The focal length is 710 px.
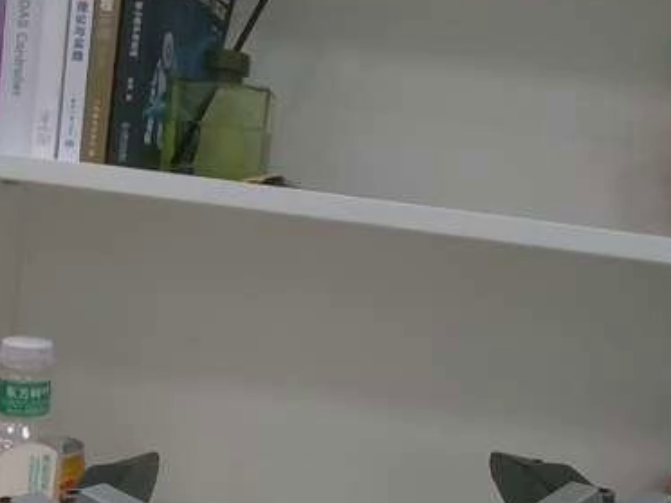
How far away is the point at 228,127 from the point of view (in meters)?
0.623

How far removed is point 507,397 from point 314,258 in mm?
257

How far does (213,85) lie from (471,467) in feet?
1.576

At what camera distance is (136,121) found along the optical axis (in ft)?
1.847

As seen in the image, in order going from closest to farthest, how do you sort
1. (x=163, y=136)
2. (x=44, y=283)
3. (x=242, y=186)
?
(x=242, y=186) → (x=163, y=136) → (x=44, y=283)

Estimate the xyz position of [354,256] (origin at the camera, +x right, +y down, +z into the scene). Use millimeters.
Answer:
(19, 7, 761)

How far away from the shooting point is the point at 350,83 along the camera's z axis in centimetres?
75.4

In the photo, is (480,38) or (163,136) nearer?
(163,136)

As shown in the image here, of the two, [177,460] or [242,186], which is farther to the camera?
[177,460]

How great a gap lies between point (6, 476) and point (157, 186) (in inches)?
9.86

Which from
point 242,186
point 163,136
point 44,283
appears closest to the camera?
point 242,186

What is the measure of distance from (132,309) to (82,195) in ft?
0.432

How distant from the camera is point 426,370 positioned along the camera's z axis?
0.766 metres

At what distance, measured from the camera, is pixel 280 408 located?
762 mm

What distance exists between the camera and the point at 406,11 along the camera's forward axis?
0.753 metres

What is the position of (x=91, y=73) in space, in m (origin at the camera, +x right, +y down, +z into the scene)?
(-0.192, -0.140, 0.557)

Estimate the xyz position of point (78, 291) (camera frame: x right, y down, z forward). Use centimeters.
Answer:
(-27.7, 4.3, 74.9)

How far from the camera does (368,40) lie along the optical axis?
75.3 cm

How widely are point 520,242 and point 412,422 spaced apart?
0.317m

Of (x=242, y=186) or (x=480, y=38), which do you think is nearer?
(x=242, y=186)

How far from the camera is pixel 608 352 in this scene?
773 mm

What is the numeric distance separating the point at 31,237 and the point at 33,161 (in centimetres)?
26.5

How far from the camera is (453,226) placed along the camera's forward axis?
51.7 cm
